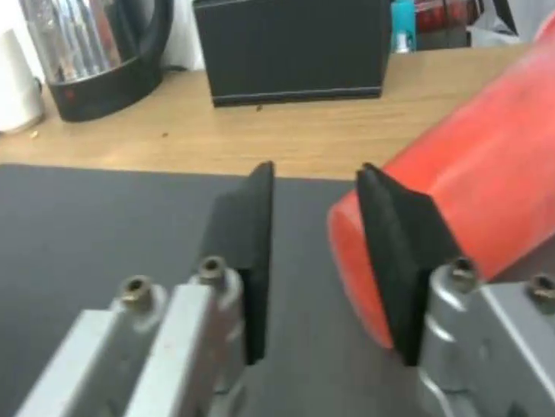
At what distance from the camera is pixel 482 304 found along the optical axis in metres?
0.073

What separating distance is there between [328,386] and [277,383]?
2.6cm

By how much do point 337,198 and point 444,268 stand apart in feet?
0.647

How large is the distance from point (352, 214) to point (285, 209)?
0.117m

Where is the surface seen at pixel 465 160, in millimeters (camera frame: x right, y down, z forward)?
(88, -17, 169)

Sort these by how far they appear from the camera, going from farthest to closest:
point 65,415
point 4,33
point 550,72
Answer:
point 4,33 → point 550,72 → point 65,415

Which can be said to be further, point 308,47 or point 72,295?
point 308,47

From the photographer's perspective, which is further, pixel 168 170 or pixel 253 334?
pixel 168 170

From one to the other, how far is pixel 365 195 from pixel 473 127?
0.089 metres

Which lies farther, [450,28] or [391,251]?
[450,28]

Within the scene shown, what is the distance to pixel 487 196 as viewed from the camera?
0.166 m

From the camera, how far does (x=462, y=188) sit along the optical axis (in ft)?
0.544

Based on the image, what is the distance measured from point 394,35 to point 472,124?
0.597 metres

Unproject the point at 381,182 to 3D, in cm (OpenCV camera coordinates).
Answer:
(3.3, -0.6, 11.5)

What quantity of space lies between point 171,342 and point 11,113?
1.909 ft

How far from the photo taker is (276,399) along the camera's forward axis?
18.0cm

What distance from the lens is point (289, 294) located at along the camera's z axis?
22.4cm

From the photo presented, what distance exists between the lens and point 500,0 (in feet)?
5.751

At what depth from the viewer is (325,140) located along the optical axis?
0.348 metres

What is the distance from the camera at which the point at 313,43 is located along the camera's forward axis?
0.385 meters

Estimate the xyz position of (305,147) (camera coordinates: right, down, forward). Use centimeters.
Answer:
(2.6, -4.3, 34.5)

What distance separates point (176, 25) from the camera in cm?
56.6

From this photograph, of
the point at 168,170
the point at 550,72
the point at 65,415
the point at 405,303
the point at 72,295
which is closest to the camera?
the point at 65,415
